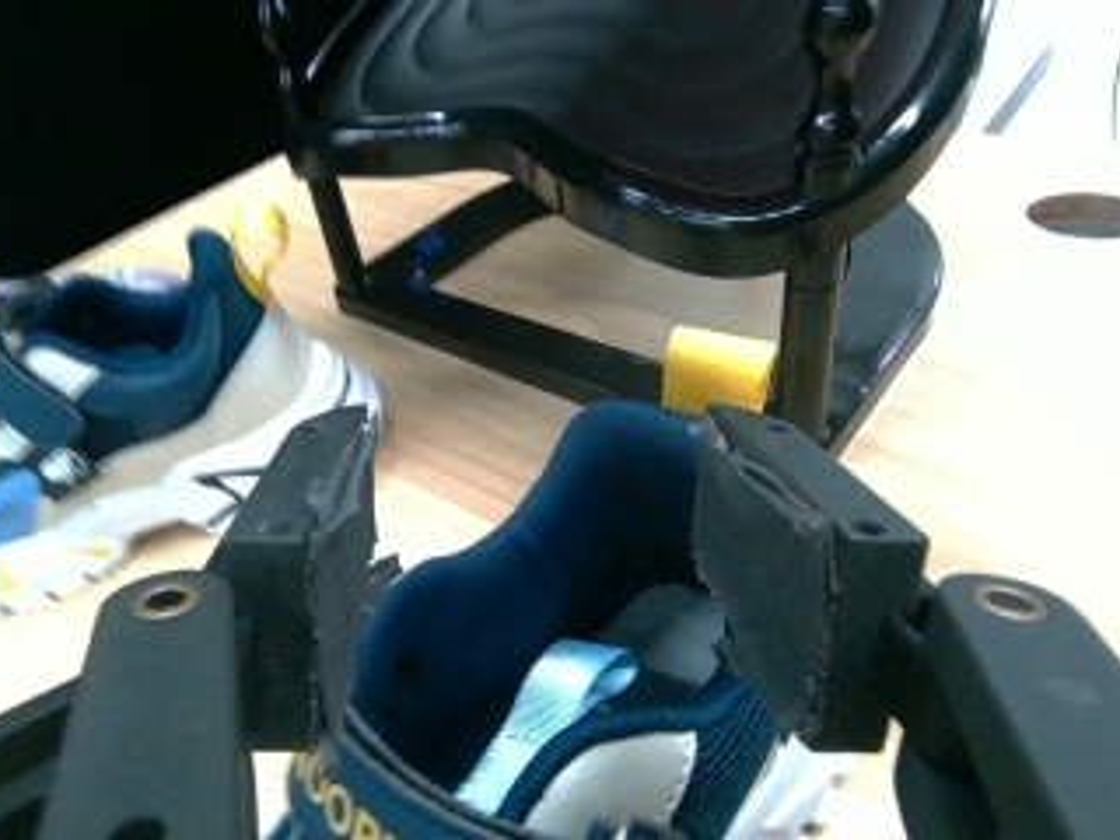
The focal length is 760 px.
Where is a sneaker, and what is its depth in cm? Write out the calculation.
Position in the image: (145, 390)
Endpoints: (30, 300), (132, 542)
Size in pixels = sqrt((132 - 30)^2 + (542 - 300)^2) = 263 px
Physical size: about 9.8 cm
Depth = focal length * physical size / size in pixels = 760 * 9.8 / 263 = 28.3 cm
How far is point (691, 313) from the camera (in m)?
0.357
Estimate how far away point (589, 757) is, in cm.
11.4
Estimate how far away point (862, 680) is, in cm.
7.3
